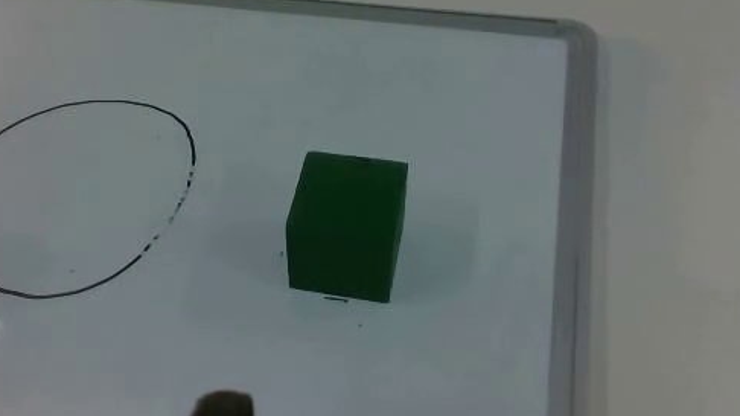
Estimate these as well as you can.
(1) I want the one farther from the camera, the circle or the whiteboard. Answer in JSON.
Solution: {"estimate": "circle"}
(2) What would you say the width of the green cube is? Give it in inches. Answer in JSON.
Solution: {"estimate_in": 2.0}
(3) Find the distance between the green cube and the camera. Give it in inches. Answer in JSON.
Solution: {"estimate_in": 16.1}
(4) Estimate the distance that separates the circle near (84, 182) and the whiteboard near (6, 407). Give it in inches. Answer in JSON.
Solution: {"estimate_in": 5.4}
